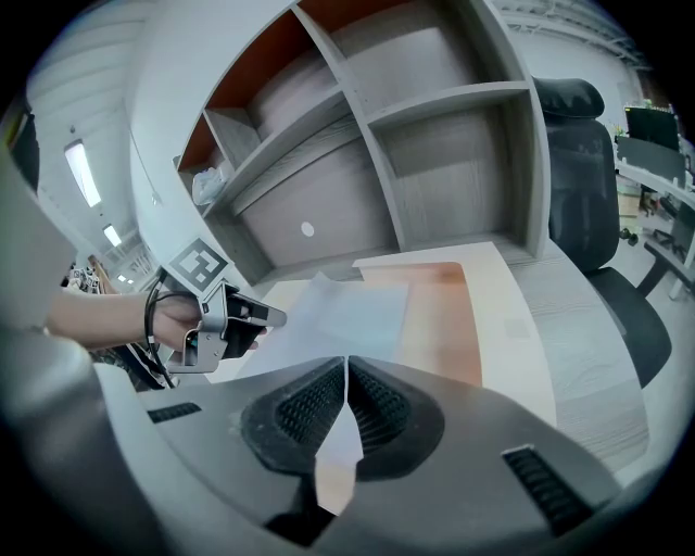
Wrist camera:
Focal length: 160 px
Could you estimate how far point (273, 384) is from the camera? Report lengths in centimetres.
Roughly 6.5 centimetres
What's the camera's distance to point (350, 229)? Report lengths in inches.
Roughly 18.0 inches
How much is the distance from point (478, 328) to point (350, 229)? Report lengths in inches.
Roughly 15.7 inches
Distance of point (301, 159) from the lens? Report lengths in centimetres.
Roughly 35.2 centimetres
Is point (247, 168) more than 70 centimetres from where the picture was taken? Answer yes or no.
No
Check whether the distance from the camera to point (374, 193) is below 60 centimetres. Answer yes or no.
Yes
